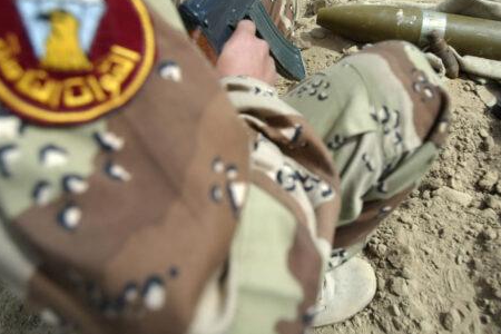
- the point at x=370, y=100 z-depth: 75 centimeters.
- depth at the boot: 98 centimeters.
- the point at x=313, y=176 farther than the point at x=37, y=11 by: 19 centimeters.
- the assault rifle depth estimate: 107 centimeters.
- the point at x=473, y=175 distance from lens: 112 centimeters.
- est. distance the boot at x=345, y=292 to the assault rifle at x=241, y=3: 51 centimeters.
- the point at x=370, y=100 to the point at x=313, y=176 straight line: 13 centimeters.
